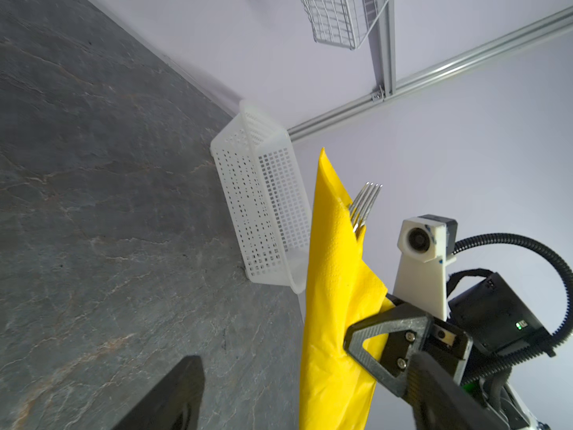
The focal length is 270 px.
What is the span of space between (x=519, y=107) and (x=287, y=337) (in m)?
0.788

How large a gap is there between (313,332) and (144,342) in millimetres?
234

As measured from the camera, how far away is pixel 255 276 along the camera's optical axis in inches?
20.37

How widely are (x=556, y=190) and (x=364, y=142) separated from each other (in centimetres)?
47.8

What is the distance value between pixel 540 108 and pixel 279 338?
2.689 ft

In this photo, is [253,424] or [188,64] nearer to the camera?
[253,424]

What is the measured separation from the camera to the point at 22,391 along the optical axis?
8.32 inches

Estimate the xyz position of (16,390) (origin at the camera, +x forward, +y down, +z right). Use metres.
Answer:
(0.209, 0.123, -0.202)

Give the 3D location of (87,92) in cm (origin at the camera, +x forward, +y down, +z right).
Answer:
(33.1, -13.5, -23.6)

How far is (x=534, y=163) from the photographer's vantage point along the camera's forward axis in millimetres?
625

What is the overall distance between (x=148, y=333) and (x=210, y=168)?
0.297 m

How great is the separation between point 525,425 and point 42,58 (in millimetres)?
641

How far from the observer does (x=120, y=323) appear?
290 mm

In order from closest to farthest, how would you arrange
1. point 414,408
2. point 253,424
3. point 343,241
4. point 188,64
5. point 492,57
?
point 414,408 < point 343,241 < point 253,424 < point 188,64 < point 492,57

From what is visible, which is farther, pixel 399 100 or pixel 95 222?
pixel 399 100

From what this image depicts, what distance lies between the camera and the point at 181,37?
0.475 metres

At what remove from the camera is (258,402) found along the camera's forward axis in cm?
46.1

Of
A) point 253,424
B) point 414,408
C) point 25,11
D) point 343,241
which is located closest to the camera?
point 414,408

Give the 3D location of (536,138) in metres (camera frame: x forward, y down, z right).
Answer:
(0.627, -0.176, 0.620)

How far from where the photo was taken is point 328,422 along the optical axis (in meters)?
0.182

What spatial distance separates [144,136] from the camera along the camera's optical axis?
39.3cm

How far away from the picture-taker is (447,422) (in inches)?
2.68

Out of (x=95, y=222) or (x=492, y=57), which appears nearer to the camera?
(x=95, y=222)
